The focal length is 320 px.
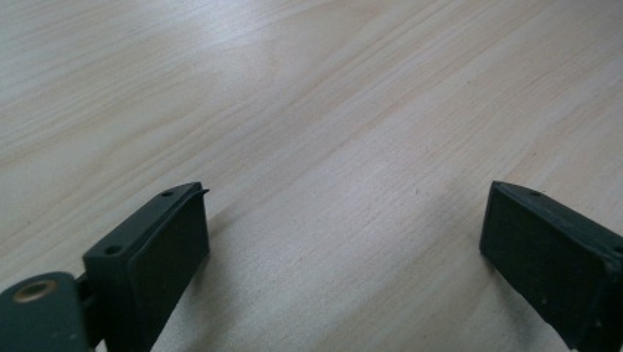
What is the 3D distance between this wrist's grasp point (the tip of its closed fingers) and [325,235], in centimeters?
1.6

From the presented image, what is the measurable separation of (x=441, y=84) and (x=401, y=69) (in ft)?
0.059

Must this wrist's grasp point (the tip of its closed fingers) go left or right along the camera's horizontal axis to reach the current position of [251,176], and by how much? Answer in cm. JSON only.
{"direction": "left", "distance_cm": 3.2}

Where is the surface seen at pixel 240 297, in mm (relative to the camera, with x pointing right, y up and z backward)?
(-21, -37, -96)

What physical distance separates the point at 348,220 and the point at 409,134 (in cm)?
4.3

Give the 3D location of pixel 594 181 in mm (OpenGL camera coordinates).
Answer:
(102, -2, -113)

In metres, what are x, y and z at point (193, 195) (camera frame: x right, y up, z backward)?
(-0.030, -0.005, -0.083)

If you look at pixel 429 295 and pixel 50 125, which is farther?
pixel 50 125

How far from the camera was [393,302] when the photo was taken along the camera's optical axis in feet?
0.311

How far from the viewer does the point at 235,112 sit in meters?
0.128

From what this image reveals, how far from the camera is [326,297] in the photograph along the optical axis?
0.096 meters

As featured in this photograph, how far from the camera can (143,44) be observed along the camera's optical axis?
14.7cm

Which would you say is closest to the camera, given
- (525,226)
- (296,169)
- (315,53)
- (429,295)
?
(525,226)

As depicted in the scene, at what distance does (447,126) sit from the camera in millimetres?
124

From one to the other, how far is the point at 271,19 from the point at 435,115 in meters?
0.091

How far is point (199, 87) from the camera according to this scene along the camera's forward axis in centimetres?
13.4

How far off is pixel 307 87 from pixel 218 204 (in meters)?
0.061

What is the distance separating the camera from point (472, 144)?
12.0 cm

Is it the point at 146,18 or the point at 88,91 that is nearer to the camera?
the point at 88,91

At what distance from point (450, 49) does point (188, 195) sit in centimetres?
13.0

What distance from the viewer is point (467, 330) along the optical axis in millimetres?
91

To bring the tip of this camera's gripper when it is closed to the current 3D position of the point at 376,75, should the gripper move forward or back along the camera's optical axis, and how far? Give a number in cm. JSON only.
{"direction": "forward", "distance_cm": 2.5}

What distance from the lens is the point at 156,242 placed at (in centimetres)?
6.7

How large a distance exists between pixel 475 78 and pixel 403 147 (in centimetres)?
5.0

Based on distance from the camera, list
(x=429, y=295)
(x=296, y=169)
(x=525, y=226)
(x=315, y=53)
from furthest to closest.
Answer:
(x=315, y=53) > (x=296, y=169) > (x=429, y=295) > (x=525, y=226)

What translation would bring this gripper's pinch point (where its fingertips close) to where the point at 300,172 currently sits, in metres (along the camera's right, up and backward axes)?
(-0.014, 0.008, -0.003)

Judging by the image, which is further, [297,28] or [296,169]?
[297,28]
